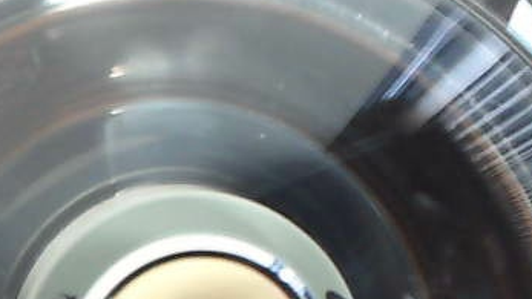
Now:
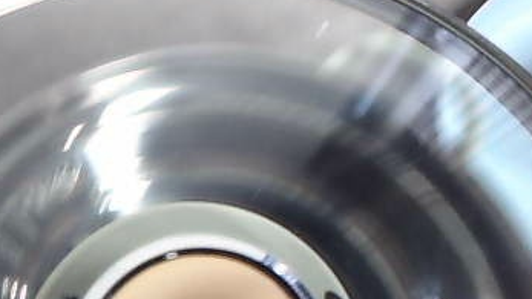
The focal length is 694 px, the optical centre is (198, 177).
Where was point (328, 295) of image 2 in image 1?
moved
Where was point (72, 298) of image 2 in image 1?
moved
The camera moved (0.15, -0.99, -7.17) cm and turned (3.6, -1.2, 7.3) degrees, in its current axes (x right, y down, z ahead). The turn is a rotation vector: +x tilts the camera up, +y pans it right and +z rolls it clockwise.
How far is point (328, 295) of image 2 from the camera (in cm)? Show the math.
In image 1: it moved, so can't triangulate
Depth by eye ≈ 12.6 cm
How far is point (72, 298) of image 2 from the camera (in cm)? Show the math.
In image 1: it moved, so can't triangulate
Depth by eye ≈ 12.4 cm
